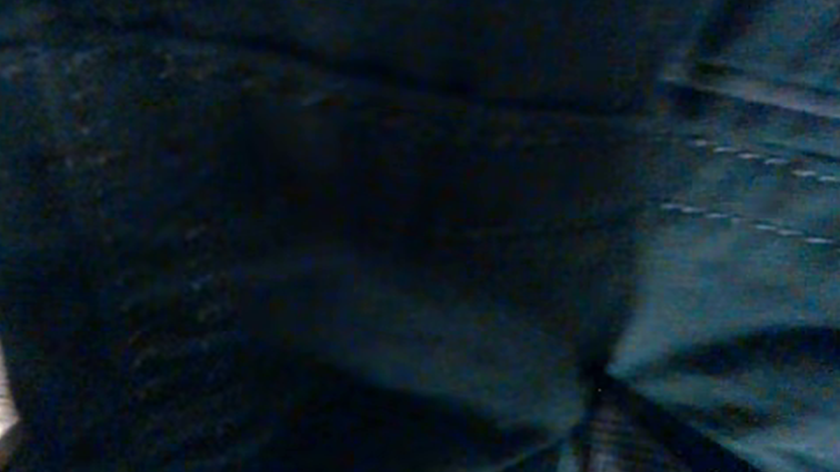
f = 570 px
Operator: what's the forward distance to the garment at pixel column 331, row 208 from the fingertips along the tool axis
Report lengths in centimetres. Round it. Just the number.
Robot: 1
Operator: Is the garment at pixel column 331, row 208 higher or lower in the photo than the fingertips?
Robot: Higher.
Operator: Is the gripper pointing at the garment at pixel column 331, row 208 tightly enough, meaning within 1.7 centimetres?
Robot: No.
